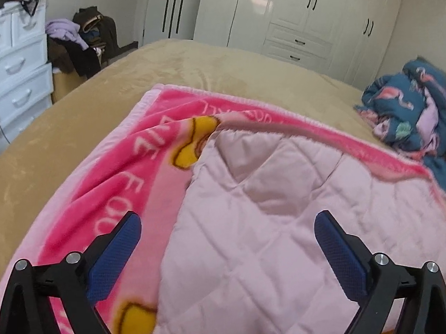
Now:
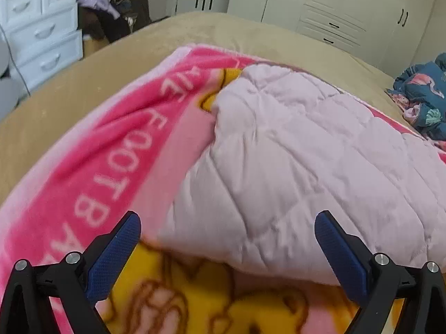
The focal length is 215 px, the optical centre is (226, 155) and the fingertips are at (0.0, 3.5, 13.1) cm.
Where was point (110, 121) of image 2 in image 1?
[89, 188]
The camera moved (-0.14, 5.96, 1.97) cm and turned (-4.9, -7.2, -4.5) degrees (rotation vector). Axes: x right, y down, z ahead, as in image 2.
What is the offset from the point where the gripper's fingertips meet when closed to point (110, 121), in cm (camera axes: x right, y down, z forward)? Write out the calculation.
Same point in image 1: (89, 188)
Lens distortion: too large to triangulate
Estimated depth: about 28.2 cm
Right of the camera: about -17.2 cm
Down from the camera: about -5.0 cm
From the fingertips = (right, down, depth) - fingertips = (-17.2, -5.0, 28.2) - (0.0, 3.5, 13.1) = (-17.2, -8.5, 15.1) cm
Would the fingertips close on that exact spot? no
